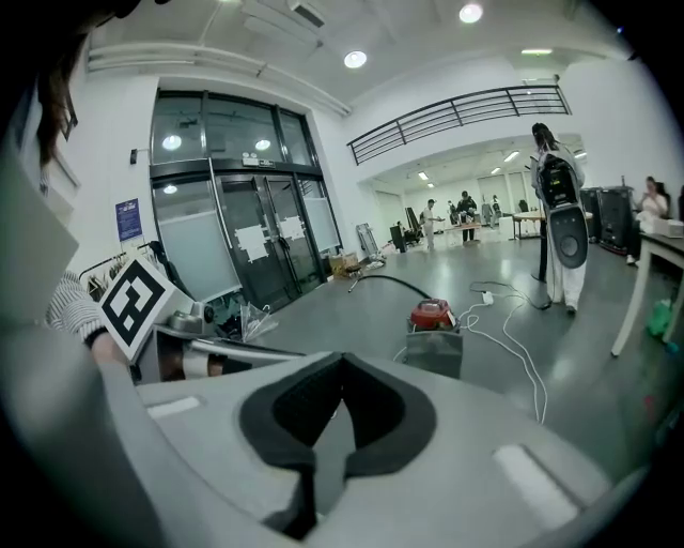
Of the pair the surface at <390, 165> and the surface at <238, 280>, the one farther out is the surface at <390, 165>.
Of the pair the surface at <273, 183> and the surface at <309, 213>, the one farther out is the surface at <309, 213>.
Of the pair the surface at <276, 215> and the surface at <324, 187>, the one farther out is the surface at <324, 187>.
